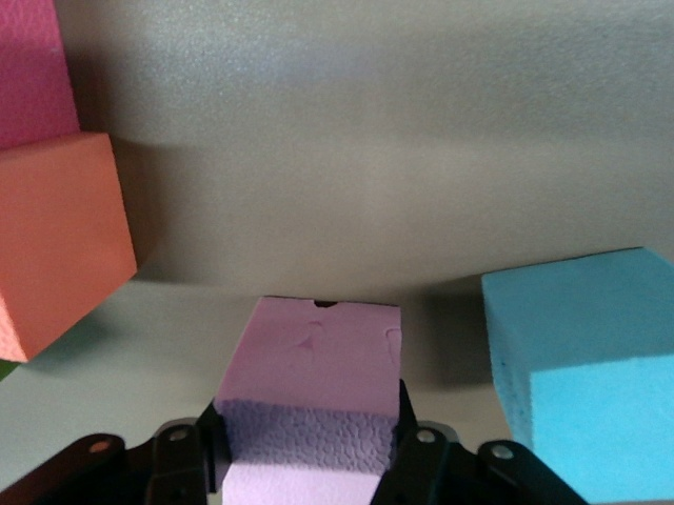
1. What's the range from the camera to the surface at (598, 27)? Answer in centimetres. Round it. Just the number.
12
2. Tell me: the blue cube @ (590, 369) or the surface at (438, 327), which is nearer the camera?
blue cube @ (590, 369)
3. Which is closer to where the photo was taken from, the surface at (120, 426) or the surface at (129, 306)?
surface at (129, 306)
4. camera to the surface at (548, 269) distance pls
Answer in centimetres. Round it. Just the number.
16
5. camera to the surface at (622, 204) distance pls
Answer in centimetres. Round it. Just the number.
15
6. How far does the surface at (592, 167) sit from the blue cube @ (590, 369)? Answer in centimetres. Round it. Just the number.
7
7. what is distance of the surface at (592, 167) to the camera
Answer in centimetres. Round it. Just the number.
14
8. Estimate the distance that separates the surface at (438, 327) and the surface at (622, 204). Answer in centimetres. Round it. Just the number.
8
